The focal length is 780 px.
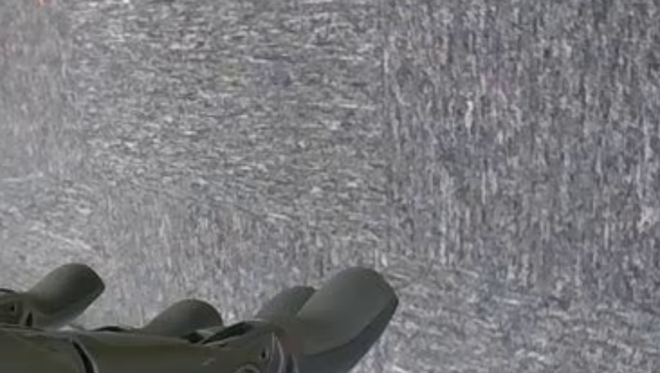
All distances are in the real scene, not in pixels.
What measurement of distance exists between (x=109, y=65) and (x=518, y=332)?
0.600m

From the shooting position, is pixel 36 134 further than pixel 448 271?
Yes

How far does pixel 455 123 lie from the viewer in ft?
2.324

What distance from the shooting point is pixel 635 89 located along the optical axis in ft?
2.017

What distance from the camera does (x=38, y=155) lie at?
1.164 meters

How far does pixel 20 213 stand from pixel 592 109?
0.952 meters

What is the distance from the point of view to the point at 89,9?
989 mm

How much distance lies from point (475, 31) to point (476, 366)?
30.8cm

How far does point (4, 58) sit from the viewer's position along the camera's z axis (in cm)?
115.9

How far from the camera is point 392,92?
0.739 m

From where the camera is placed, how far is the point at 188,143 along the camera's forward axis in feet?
3.065

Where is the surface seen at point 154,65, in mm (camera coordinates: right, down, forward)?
(-216, -148, 936)

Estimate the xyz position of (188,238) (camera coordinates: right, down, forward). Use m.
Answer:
(-0.182, 0.067, 0.981)

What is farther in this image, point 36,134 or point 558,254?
point 36,134

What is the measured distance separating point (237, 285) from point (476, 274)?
0.322 meters

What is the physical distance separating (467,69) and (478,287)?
196mm

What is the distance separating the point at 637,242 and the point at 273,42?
384mm

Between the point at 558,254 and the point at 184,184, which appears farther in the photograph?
the point at 184,184

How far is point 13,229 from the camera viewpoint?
4.208 ft

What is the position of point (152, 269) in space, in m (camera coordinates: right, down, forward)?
(-0.246, 0.115, 1.048)

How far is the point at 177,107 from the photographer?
0.930m
